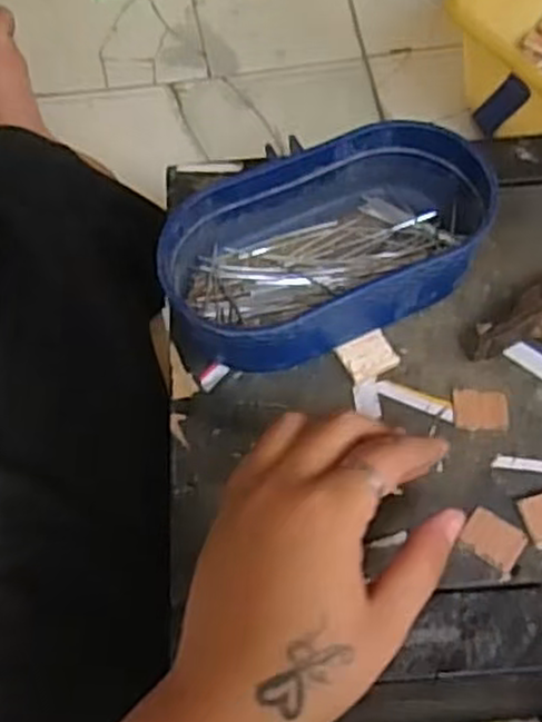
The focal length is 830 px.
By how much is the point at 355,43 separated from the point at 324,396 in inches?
20.43

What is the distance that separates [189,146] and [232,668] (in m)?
0.55

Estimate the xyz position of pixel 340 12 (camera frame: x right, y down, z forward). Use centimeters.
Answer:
(6.7, -34.0, 80.9)

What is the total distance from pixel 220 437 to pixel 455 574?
0.12 m

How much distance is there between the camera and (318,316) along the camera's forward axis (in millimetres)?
354

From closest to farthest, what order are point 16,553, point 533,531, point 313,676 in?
point 313,676 < point 533,531 < point 16,553

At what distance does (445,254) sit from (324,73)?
465 millimetres

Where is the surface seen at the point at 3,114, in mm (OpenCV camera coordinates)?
(-208, -193, 640)

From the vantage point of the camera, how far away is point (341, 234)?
0.42m

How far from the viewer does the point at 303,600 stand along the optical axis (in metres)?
0.27

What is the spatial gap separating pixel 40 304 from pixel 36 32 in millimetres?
368

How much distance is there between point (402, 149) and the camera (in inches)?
15.91

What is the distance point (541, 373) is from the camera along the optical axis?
384 mm

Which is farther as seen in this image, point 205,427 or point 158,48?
point 158,48

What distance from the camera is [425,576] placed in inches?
11.74

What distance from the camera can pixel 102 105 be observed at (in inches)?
29.58

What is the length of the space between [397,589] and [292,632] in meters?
0.05

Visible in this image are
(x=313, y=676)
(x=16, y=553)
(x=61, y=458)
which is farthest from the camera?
(x=61, y=458)

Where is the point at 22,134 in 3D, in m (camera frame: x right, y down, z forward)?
(-0.195, -0.178, 0.644)

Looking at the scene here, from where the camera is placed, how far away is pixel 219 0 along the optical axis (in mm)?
829

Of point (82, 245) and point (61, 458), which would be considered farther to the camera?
point (82, 245)

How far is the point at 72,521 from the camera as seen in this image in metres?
0.46
